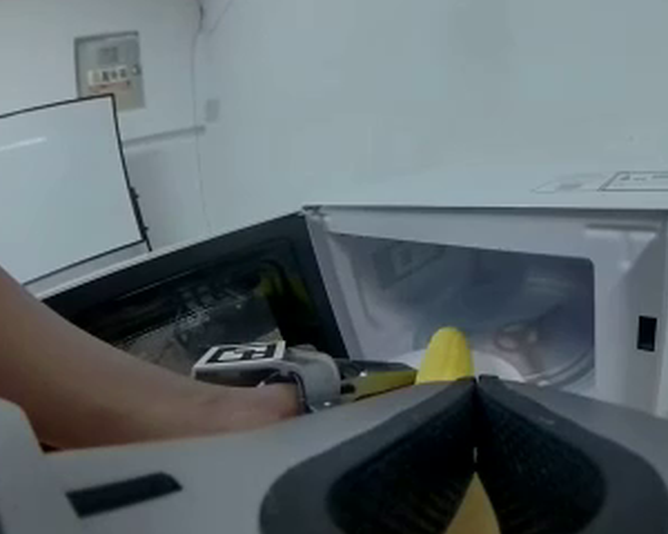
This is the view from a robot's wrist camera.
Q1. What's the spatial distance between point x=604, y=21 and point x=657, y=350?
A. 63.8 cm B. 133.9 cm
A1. A.

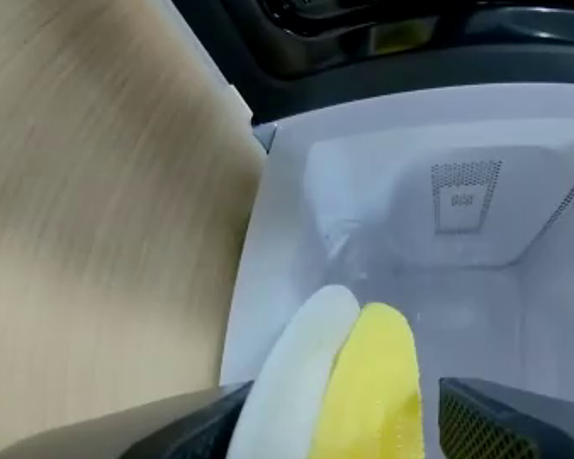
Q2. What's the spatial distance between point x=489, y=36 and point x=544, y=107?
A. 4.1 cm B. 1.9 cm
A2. A.

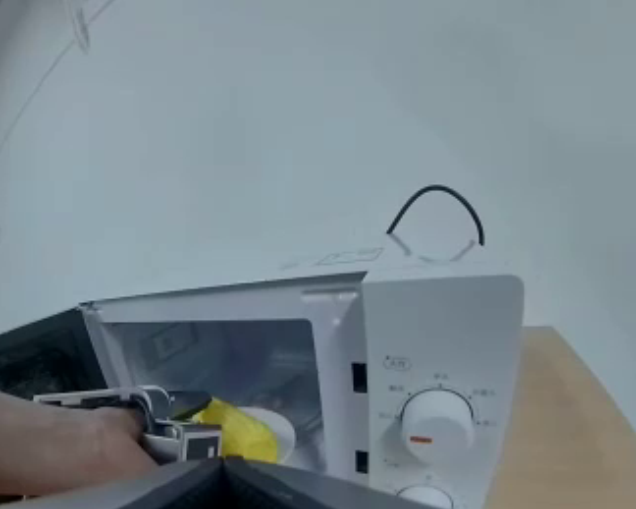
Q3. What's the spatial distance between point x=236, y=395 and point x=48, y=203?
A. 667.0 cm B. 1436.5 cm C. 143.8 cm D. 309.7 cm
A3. C.

